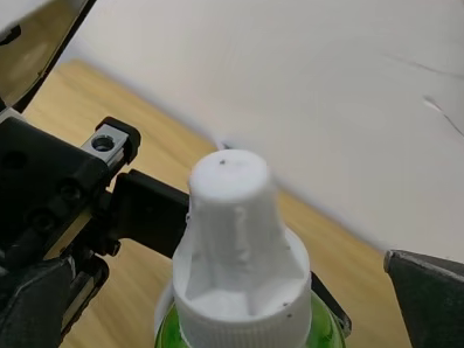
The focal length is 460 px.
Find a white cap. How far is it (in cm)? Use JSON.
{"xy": [242, 277], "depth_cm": 8.9}
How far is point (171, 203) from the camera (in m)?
0.134
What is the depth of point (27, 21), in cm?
7.6
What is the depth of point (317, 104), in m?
0.276
